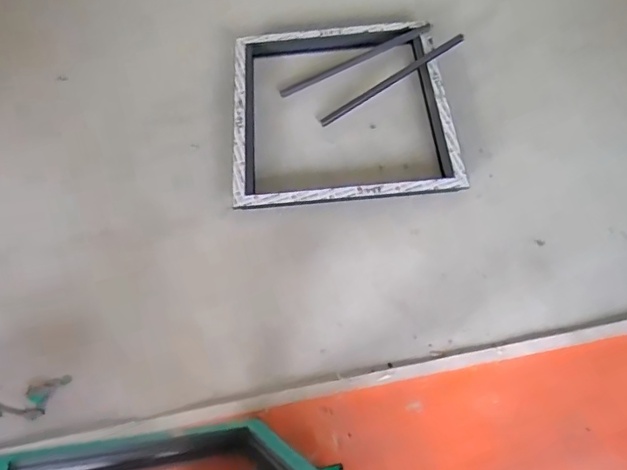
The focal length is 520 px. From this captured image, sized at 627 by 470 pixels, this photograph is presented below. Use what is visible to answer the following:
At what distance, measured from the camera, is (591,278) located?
1454 mm

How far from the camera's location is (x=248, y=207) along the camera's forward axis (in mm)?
1569

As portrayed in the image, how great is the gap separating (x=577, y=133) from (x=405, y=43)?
665mm

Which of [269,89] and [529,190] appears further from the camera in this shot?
[269,89]

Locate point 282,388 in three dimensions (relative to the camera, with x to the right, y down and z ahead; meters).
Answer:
(-0.080, 0.402, 1.361)

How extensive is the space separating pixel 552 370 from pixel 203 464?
886 mm

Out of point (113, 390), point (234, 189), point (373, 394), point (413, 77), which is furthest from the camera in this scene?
point (413, 77)

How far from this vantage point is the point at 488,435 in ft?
4.20

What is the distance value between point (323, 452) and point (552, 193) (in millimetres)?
1003

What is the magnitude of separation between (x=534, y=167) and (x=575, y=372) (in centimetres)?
64.4

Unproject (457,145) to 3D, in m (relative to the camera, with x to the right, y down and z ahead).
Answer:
(0.453, -0.281, 1.633)

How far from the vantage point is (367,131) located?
5.764 ft

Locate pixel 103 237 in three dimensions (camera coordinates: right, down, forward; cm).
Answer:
(-64.9, 0.7, 161.0)

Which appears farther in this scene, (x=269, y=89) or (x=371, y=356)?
(x=269, y=89)

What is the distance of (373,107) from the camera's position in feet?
5.84

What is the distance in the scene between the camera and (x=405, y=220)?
5.103 ft

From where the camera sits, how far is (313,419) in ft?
4.18

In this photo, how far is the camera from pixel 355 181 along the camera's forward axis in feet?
5.55

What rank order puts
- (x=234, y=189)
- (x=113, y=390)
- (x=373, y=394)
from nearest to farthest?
(x=373, y=394) → (x=113, y=390) → (x=234, y=189)

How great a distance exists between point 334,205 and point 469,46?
2.396 feet

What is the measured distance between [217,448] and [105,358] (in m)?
0.46

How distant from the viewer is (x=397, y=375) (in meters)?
1.33

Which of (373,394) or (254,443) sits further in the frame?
(373,394)
